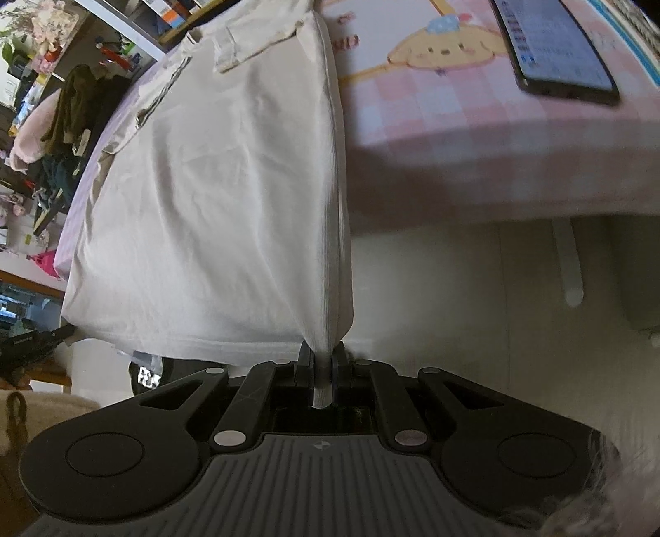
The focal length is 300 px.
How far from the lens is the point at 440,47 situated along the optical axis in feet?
0.62

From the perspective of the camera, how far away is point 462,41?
0.591ft

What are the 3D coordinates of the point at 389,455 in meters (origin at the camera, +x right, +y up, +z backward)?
(0.013, -0.035, -0.051)

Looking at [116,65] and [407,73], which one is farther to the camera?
[116,65]

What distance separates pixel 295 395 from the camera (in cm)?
9.2

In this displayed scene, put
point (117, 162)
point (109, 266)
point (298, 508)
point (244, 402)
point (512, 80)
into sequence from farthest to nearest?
1. point (117, 162)
2. point (109, 266)
3. point (512, 80)
4. point (244, 402)
5. point (298, 508)

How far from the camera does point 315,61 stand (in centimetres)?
21.7

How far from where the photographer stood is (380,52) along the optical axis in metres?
0.22

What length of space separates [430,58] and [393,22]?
8.7 cm

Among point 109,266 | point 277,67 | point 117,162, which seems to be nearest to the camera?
point 277,67

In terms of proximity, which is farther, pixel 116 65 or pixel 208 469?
pixel 116 65

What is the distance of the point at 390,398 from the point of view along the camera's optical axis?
0.240 feet

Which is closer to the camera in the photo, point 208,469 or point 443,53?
point 208,469

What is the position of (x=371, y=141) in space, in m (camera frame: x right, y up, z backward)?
(0.035, 0.090, -0.193)

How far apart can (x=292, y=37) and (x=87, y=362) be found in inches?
89.88

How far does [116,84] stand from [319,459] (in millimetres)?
1065

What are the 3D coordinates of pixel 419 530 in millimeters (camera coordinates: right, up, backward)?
(15, -38, -33)

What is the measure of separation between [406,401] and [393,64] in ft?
0.82

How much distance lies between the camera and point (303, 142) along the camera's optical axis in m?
0.20

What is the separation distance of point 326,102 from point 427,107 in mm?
71

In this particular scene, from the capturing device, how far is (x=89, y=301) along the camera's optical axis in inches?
12.83

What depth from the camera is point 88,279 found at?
35.2 cm

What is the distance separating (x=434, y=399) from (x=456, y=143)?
161 millimetres
